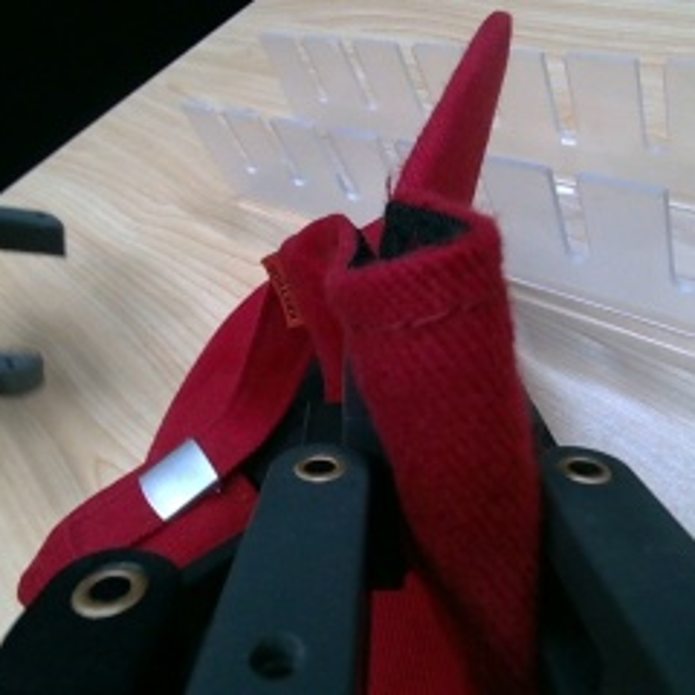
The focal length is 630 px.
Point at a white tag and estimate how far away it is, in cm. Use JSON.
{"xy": [183, 479], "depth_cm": 22.0}
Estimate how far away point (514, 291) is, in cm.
26.7
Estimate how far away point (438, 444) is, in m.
0.069
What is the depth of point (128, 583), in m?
0.062
